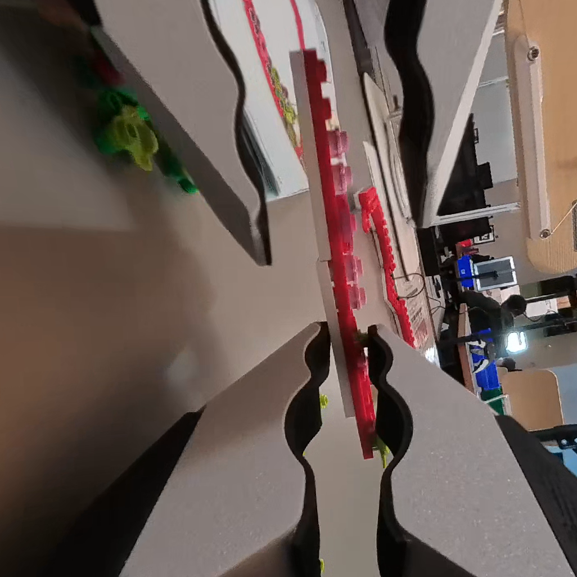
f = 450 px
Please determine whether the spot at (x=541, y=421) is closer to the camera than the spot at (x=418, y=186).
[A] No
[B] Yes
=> [A] No
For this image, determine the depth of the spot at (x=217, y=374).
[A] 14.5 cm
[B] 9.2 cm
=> [A] 14.5 cm
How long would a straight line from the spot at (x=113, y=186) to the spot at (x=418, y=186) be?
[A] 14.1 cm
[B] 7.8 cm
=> [B] 7.8 cm
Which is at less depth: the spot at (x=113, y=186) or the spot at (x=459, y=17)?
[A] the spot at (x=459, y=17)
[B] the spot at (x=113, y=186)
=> [A] the spot at (x=459, y=17)
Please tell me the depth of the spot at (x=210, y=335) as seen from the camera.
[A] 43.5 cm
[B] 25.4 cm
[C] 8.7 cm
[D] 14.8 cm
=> [D] 14.8 cm
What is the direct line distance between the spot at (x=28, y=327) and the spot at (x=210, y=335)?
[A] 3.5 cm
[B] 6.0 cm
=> [B] 6.0 cm
